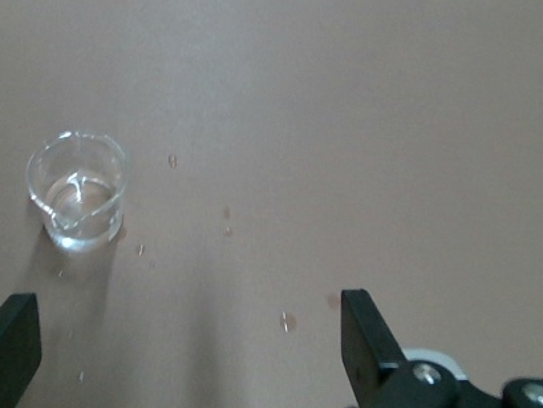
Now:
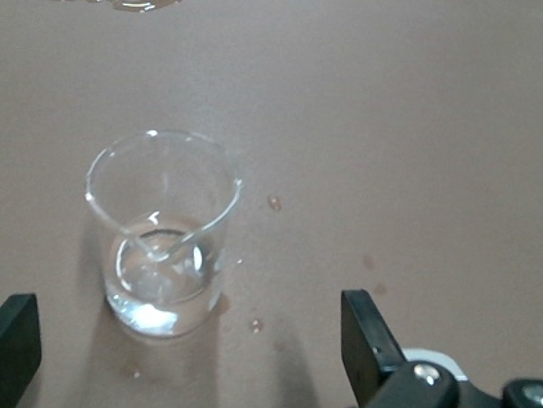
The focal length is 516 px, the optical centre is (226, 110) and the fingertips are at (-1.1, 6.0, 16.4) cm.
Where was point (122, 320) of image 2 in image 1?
[54, 242]
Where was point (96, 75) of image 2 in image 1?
[55, 28]
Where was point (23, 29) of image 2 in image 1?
out of view
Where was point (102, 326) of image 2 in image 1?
[41, 243]
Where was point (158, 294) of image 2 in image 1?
[78, 229]
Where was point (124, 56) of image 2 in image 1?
[81, 9]
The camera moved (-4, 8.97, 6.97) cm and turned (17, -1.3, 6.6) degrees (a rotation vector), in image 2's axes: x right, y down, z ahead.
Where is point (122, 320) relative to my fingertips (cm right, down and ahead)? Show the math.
Same point in image 1: (54, 242)
Lens distortion: small
Corrected for the turn = (54, 242) rotated by (-17, 1.3, -6.6) degrees = (72, 444)
Shift in y = 444 − 320 = 124 px
Pixels from centre = 444 − 110 = 334 px
Depth = (focal length × move down − pixels from centre × move ahead) ÷ shift = (516 × 8.97 − 334 × 6.97) ÷ 124 = (4628.52 − 2327.98) ÷ 124 = 2300.54 ÷ 124 = 18.6 cm
Right of the camera = (x − centre x) × depth ÷ focal length = (122 − 226) × 18.6 ÷ 516 = -3.7 cm
Down from the camera = (y − centre y) × depth ÷ focal length = (320 − 110) × 18.6 ÷ 516 = 7.6 cm
From the fingertips = (right, down, depth) − fingertips = (-3.7, 7.6, 18.6) − (-1.1, 6.0, 16.4) = (-2.6, 1.6, 2.2) cm
Would the fingertips close on that exact spot? no
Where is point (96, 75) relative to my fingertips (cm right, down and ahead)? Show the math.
Same point in image 1: (55, 28)
Lens distortion: small
Corrected for the turn = (55, 28) rotated by (-17, 1.3, -6.6) degrees = (68, 201)
Shift in y = 201 − 75 = 126 px
Pixels from centre = 201 − 110 = 91 px
Depth = (focal length × move down − pixels from centre × move ahead) ÷ shift = (516 × 8.97 − 91 × 6.97) ÷ 126 = (4628.52 − 634.27) ÷ 126 = 3994.25 ÷ 126 = 31.7 cm
Right of the camera = (x − centre x) × depth ÷ focal length = (96 − 226) × 31.7 ÷ 516 = -8.0 cm
Down from the camera = (y − centre y) × depth ÷ focal length = (75 − 110) × 31.7 ÷ 516 = -2.2 cm
From the fingertips = (right, down, depth) − fingertips = (-8.0, -2.2, 31.7) − (-1.1, 6.0, 16.4) = (-6.9, -8.2, 15.3) cm
Would the fingertips close on that exact spot? no
